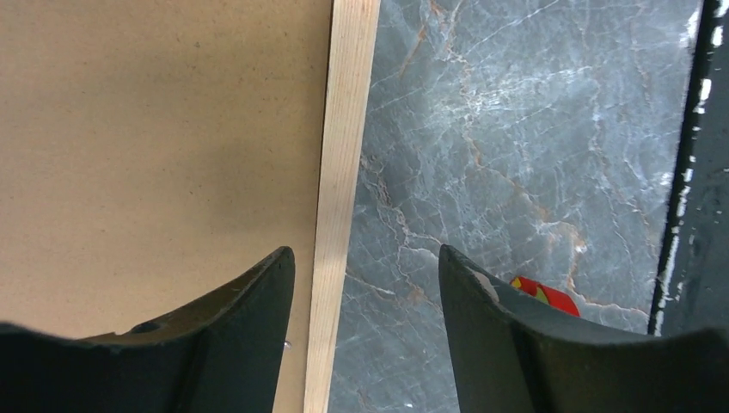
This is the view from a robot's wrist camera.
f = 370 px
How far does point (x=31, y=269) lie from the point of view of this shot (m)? Approx. 0.183 m.
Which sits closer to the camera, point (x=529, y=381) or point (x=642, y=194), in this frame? Point (x=529, y=381).
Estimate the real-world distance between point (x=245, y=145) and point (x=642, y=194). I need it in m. Approx. 0.190 m.
